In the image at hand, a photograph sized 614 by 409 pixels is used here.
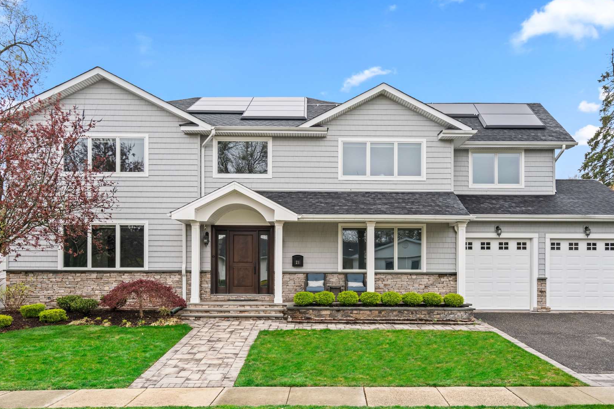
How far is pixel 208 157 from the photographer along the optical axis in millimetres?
12686

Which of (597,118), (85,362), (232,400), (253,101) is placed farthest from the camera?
(597,118)

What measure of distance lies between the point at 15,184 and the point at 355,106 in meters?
9.71

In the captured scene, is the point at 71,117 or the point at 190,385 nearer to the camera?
the point at 190,385

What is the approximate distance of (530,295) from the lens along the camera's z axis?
12.3 metres

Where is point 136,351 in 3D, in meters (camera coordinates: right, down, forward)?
(-3.50, 3.04, 7.90)

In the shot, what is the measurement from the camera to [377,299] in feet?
35.4

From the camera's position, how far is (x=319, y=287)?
38.6 feet

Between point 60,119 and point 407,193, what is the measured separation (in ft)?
34.1

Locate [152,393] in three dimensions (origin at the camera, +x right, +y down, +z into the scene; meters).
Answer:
(-2.35, 2.89, 5.85)

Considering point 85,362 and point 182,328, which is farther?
point 182,328

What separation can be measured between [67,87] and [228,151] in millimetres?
5311

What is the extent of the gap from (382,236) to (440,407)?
7.46m

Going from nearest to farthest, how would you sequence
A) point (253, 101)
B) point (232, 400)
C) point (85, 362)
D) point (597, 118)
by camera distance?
point (232, 400) < point (85, 362) < point (253, 101) < point (597, 118)

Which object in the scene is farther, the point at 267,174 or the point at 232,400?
the point at 267,174

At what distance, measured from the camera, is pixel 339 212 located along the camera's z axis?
452 inches

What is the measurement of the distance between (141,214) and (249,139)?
4208mm

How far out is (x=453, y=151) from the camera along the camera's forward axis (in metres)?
13.3

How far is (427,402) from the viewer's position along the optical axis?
209 inches

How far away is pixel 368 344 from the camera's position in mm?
8344

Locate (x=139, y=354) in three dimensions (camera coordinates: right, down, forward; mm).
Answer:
(-3364, 3030, 7714)

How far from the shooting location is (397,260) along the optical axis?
40.2 feet

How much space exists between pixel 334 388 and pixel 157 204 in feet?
29.0
